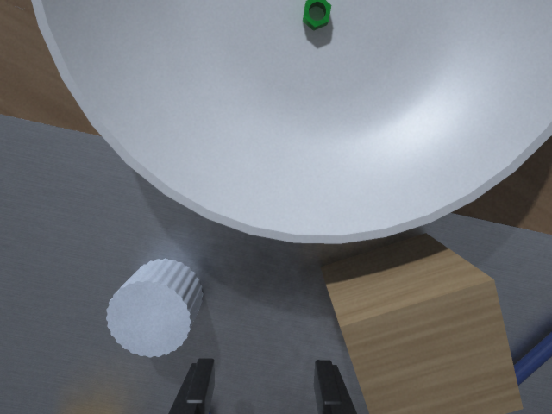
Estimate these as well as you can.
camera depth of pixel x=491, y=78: 128 millimetres
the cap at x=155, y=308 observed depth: 139 millimetres
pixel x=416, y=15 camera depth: 135 millimetres
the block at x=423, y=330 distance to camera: 112 millimetres
